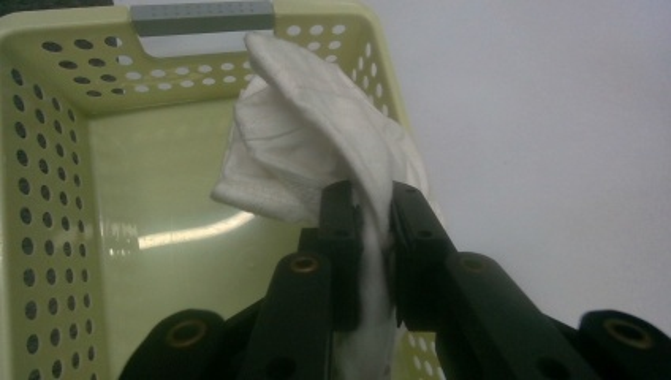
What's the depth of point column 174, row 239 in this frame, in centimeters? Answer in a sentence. The z-distance from the camera to point column 174, row 239 is 24.4 centimeters.
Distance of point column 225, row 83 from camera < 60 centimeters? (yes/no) Yes
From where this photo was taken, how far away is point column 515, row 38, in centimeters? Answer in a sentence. From the viewpoint of this photo, point column 515, row 38 is 34.8 centimeters away.
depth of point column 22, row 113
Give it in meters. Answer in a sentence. The distance from the camera to point column 22, row 113 is 0.179 meters.
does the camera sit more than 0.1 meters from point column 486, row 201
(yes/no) Yes
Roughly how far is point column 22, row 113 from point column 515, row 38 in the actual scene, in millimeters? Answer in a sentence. The direct distance between point column 22, row 113 and point column 515, row 38 works out to 403 millimeters.
